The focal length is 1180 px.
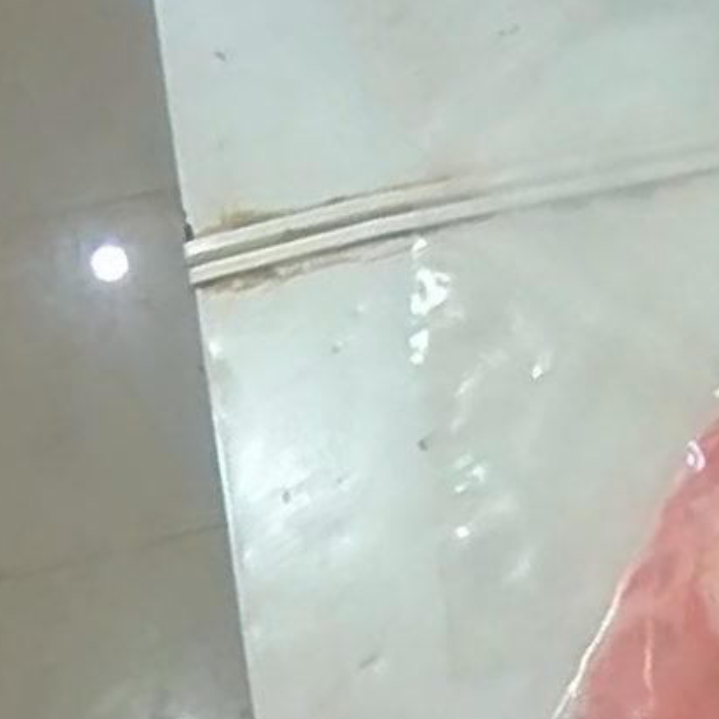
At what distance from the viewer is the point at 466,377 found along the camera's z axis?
0.540 meters

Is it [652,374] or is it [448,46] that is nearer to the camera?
[652,374]

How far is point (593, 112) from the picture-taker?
0.608 metres

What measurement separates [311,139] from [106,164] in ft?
4.629

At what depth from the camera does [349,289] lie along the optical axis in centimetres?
57.2

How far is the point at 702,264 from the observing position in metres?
0.558

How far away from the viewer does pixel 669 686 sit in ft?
1.467

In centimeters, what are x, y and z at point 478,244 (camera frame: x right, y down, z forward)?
(5.8, -5.7, 57.3)

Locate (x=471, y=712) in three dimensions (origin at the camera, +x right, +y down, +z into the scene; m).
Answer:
(0.044, 0.137, 0.472)

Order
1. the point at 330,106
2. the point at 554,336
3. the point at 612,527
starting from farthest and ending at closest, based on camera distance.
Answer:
the point at 330,106 → the point at 554,336 → the point at 612,527

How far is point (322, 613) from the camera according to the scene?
0.504m

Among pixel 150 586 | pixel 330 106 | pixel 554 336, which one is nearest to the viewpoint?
pixel 554 336

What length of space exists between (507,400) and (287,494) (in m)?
0.107

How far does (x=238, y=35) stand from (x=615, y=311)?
283 mm

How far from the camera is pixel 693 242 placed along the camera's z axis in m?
0.566

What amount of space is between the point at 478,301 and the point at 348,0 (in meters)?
0.227

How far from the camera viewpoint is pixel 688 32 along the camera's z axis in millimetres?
626

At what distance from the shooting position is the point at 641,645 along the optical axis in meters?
0.457

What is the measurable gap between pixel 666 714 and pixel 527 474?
0.382ft

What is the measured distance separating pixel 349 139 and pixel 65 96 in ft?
4.850

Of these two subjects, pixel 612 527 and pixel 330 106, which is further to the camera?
pixel 330 106

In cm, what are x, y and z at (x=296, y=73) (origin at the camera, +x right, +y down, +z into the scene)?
(-3.5, -16.0, 65.4)
